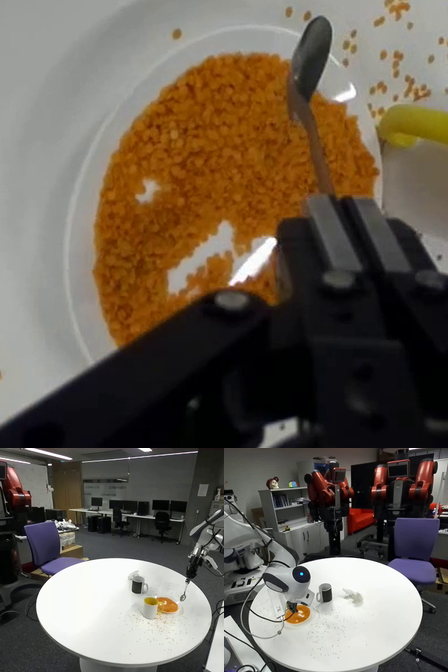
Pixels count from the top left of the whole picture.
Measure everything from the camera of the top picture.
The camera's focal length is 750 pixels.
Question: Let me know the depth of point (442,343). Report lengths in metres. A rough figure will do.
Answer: 0.11 m

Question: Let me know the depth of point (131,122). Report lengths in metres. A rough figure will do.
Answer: 0.31 m

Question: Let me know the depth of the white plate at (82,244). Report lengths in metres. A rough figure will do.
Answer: 0.32 m

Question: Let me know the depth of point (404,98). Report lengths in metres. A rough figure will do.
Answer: 0.43 m

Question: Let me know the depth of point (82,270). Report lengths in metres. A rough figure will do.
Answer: 0.32 m

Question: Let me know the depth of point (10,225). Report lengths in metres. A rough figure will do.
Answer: 0.29 m

